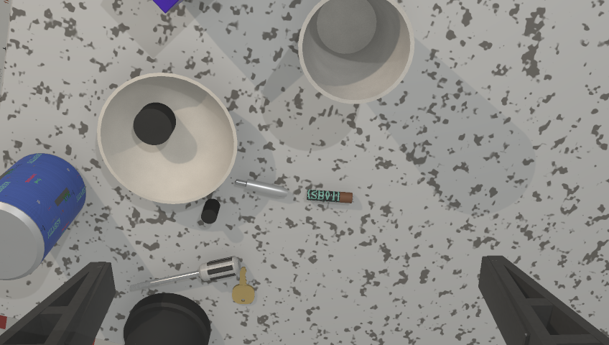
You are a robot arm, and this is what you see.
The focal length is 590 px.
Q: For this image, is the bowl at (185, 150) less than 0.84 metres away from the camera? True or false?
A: True.
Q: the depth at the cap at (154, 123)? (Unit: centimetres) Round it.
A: 53 centimetres.
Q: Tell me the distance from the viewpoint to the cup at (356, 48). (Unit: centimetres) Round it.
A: 52 centimetres.
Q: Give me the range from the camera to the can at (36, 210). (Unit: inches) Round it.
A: 19 inches.
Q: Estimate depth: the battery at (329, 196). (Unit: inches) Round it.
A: 23 inches.
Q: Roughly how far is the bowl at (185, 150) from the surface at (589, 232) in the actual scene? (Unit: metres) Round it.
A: 0.41 metres.
